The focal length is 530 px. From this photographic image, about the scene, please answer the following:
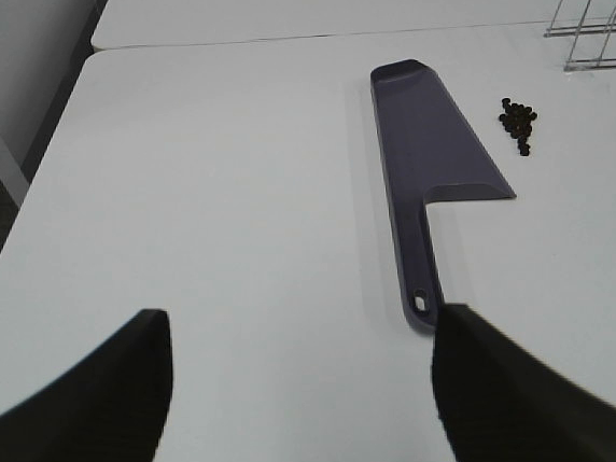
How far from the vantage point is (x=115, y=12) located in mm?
704

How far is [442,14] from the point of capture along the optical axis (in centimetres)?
67.2

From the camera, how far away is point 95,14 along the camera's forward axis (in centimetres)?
78.1

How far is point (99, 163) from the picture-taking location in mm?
521

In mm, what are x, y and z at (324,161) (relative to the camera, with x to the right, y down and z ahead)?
(16, -68, 514)

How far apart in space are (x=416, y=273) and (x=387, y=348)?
0.226 ft

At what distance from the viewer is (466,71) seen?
0.598 m

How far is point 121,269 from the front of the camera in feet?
1.447

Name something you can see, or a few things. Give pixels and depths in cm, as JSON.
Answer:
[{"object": "beans", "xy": [519, 123], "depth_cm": 53.8}]

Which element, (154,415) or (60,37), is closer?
(154,415)

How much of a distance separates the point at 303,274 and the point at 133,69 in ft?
1.171

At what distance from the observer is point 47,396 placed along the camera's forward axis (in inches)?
3.25

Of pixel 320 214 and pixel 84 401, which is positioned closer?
pixel 84 401

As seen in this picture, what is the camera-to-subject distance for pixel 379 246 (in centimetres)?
44.8

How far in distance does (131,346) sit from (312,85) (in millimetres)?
525

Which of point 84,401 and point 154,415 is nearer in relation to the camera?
point 84,401

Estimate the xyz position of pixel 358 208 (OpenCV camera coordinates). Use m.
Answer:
(0.045, -0.020, 0.476)
